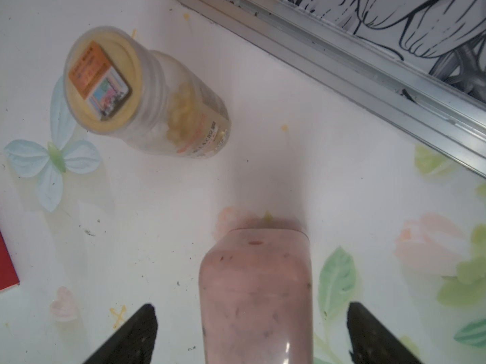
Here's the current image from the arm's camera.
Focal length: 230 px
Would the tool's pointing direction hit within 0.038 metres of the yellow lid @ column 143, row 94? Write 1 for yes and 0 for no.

0

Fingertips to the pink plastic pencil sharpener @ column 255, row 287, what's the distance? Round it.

About 1 centimetre from the pink plastic pencil sharpener @ column 255, row 287.

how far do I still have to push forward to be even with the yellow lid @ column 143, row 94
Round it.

3 centimetres forward.

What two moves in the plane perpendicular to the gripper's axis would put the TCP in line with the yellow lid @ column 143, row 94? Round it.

The sideways and vertical offset from the gripper's axis to the yellow lid @ column 143, row 94 is 4 centimetres left and 8 centimetres up.

